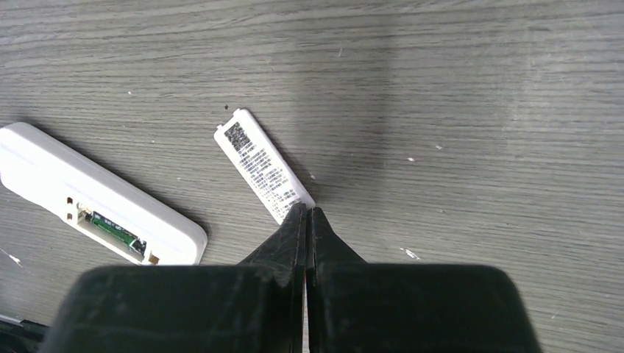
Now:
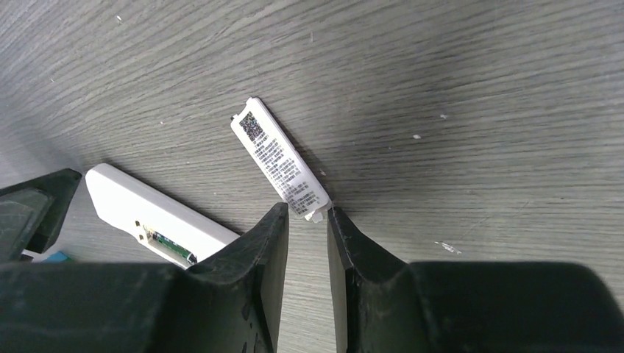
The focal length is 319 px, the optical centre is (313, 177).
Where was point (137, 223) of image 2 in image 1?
[70, 200]
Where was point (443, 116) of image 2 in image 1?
[438, 147]
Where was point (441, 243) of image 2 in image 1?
[405, 250]
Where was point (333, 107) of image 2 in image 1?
[342, 119]
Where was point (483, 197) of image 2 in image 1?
[450, 216]
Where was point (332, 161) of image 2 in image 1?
[326, 167]
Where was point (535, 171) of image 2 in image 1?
[495, 201]
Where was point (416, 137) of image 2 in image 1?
[411, 159]
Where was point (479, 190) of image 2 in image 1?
[449, 210]
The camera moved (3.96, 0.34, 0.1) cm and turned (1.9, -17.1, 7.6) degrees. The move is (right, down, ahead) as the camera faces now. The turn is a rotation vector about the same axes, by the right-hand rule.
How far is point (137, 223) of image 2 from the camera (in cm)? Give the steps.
Same point in image 1: (70, 200)
Lens distortion: small
Without the rotation = (70, 200) rotated by (-1.9, 17.1, -7.6) degrees = (200, 228)
Shift in x = 200 − 137 = 63 px
Pixels from centre = 200 − 313 = -113 px
Depth = (focal length × move right − pixels from centre × move ahead) / shift = (319 × 3.96 − (-113) × 0.1) / 63 = (1263.24 − (-11.3)) / 63 = 1274.54 / 63 = 20.2 cm
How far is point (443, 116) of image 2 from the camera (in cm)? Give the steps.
Same point in image 1: (438, 147)
Lens distortion: small
Without the rotation = (438, 147) rotated by (-1.9, 17.1, -7.6) degrees = (560, 127)
Shift in x = 560 − 443 = 117 px
Pixels from centre = 560 − 313 = 247 px
Depth = (focal length × move right − pixels from centre × move ahead) / shift = (319 × 3.96 − 247 × 0.1) / 117 = (1263.24 − 24.7) / 117 = 1238.54 / 117 = 10.6 cm
